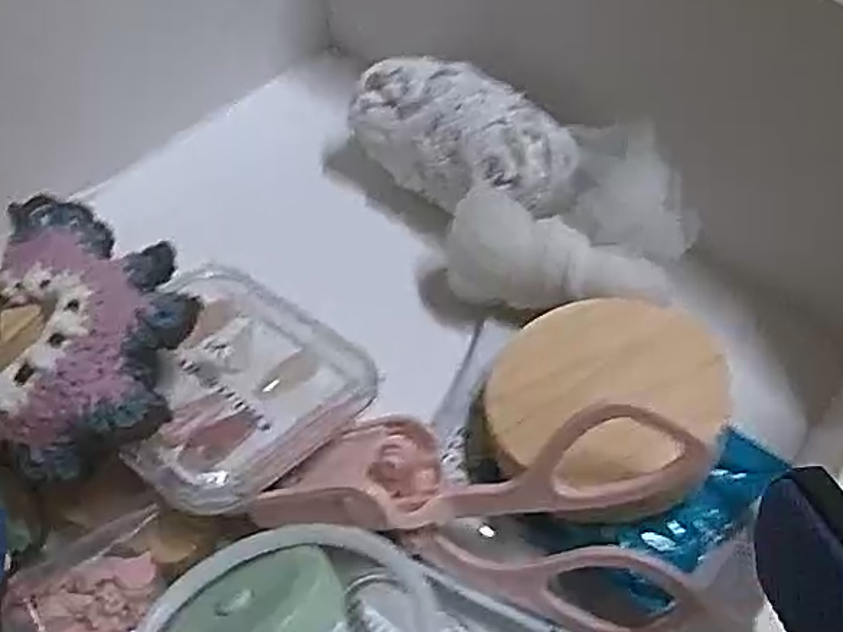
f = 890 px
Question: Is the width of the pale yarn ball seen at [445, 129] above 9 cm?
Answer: No

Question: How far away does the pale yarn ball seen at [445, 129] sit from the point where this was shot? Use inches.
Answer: Its depth is about 11.6 in.

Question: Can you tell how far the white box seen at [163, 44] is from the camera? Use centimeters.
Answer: Approximately 32.2 cm.

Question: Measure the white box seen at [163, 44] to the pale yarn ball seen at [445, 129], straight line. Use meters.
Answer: Just about 0.112 m.

